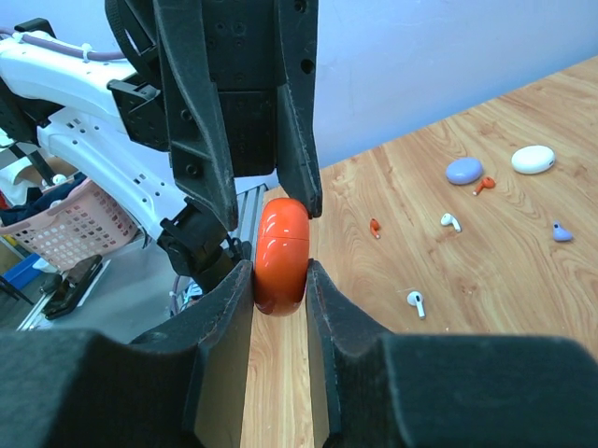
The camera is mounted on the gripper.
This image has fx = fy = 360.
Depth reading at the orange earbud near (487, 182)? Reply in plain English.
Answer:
Approximately 49.7cm.
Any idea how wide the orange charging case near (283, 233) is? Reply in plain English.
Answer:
I'd say 1.9cm.
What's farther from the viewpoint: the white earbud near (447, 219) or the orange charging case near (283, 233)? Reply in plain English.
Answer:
The white earbud is further.
